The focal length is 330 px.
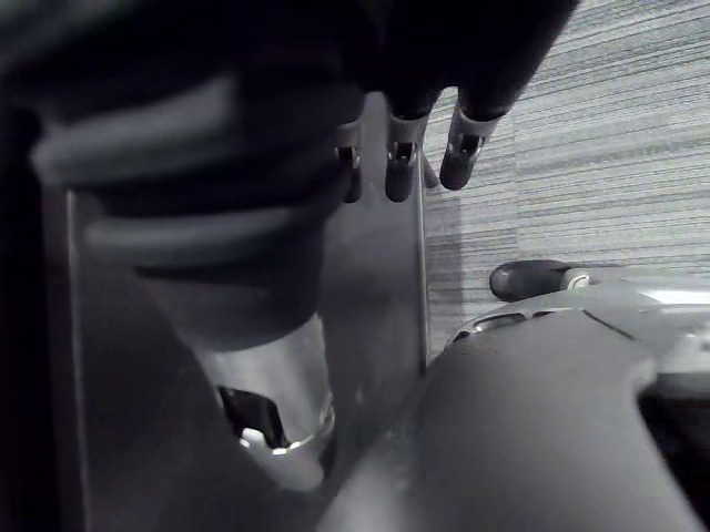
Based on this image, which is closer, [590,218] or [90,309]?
[90,309]

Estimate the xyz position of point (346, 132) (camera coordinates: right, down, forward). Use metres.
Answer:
(0.000, -0.055, 0.126)

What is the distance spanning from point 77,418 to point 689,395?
0.637 ft

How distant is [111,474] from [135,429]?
10 millimetres

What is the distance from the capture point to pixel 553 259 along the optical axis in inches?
20.63

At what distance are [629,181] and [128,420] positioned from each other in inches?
25.81

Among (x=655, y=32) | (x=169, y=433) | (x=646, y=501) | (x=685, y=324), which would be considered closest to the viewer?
(x=646, y=501)

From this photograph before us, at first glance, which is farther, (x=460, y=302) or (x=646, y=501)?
(x=460, y=302)

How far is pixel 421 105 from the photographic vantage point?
0.102m

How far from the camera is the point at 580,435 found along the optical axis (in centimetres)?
8.0

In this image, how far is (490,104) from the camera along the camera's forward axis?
102 mm

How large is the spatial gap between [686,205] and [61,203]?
672 millimetres

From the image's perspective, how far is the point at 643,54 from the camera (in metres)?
0.492

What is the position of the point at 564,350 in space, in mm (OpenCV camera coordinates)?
(76, 25, 117)

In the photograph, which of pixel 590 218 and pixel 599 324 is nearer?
pixel 599 324

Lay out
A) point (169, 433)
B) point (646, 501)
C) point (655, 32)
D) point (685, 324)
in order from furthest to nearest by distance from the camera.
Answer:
point (655, 32)
point (685, 324)
point (169, 433)
point (646, 501)

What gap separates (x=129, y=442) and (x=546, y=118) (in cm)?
67.8

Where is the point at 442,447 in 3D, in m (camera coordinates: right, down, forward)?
(0.024, 0.042, 0.083)

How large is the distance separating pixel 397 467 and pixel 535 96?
66.5 centimetres

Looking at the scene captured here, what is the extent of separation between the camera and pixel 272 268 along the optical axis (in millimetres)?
60

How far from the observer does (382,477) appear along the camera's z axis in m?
0.081

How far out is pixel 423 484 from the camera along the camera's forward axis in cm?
7.3

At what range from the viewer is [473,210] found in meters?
0.598
